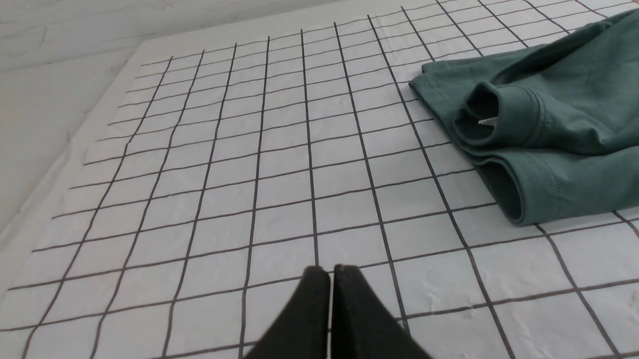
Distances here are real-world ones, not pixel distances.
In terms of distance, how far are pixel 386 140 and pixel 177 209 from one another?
0.583 ft

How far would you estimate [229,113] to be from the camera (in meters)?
0.46

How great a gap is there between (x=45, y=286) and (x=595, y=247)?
35.4cm

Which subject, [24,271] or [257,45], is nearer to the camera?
[24,271]

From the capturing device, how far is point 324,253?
0.29m

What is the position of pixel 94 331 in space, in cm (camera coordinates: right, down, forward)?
(-13.8, 8.9, 27.4)

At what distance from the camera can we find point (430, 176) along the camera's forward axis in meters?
0.34

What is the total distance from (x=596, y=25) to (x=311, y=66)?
27.7cm

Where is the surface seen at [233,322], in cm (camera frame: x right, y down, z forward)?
(-5.2, 8.0, 26.3)

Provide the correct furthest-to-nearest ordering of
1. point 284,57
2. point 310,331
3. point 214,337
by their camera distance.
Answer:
point 284,57, point 214,337, point 310,331

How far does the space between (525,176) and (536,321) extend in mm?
86

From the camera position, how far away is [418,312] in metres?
0.25

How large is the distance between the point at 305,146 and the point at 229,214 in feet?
0.32

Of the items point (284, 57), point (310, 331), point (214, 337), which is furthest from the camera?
point (284, 57)

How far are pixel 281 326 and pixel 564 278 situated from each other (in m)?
0.22

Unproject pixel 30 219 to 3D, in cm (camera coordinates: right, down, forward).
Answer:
(-24.5, 2.9, 38.1)

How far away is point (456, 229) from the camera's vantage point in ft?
0.96

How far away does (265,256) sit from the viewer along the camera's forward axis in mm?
299

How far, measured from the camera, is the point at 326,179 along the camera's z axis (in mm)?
352

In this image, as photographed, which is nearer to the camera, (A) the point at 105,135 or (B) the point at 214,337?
(B) the point at 214,337

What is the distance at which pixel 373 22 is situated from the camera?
0.59 m

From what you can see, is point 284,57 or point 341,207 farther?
point 284,57

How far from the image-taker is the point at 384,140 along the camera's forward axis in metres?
0.38
